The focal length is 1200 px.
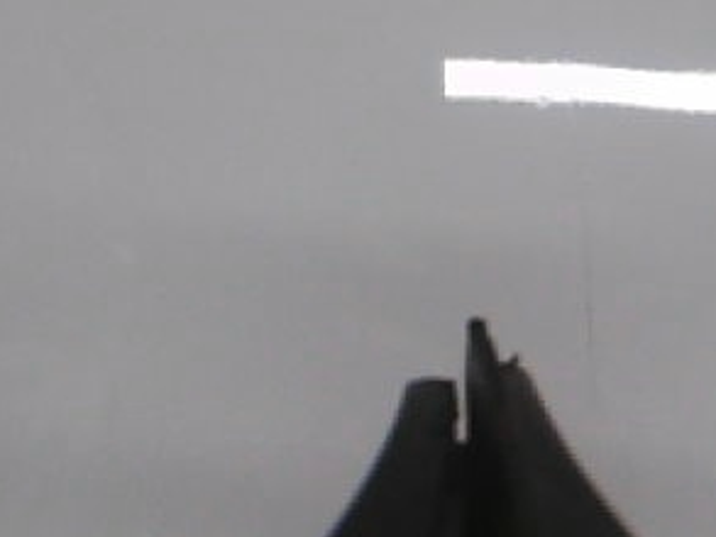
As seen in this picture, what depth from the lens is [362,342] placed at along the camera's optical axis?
32.2 cm

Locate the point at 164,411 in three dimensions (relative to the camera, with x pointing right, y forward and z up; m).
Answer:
(-0.051, 0.335, -0.038)

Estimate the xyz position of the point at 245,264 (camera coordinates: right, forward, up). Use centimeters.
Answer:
(-3.0, 32.4, 0.1)

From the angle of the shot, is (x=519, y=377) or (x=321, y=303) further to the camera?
(x=321, y=303)

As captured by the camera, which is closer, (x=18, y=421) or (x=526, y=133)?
(x=526, y=133)

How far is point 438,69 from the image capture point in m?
0.311

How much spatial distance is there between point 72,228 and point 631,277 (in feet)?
0.492

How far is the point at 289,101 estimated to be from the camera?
1.041ft

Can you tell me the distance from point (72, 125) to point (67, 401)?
2.95 inches

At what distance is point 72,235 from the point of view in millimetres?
333

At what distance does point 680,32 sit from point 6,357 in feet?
0.660

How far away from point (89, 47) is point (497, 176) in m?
0.115

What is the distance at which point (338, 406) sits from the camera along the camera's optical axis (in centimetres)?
32.5

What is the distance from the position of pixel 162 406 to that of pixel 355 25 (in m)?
0.115

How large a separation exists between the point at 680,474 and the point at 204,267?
0.136 m

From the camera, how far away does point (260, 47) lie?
317 millimetres

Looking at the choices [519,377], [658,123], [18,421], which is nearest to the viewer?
[519,377]

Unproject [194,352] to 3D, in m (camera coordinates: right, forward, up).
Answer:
(-0.043, 0.331, -0.022)

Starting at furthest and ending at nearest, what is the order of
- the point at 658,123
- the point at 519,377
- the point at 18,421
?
the point at 18,421
the point at 658,123
the point at 519,377

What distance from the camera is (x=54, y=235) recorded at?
334mm

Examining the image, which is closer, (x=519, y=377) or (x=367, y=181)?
(x=519, y=377)

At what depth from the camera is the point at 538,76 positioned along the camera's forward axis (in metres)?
0.307

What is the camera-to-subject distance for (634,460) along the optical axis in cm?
31.5
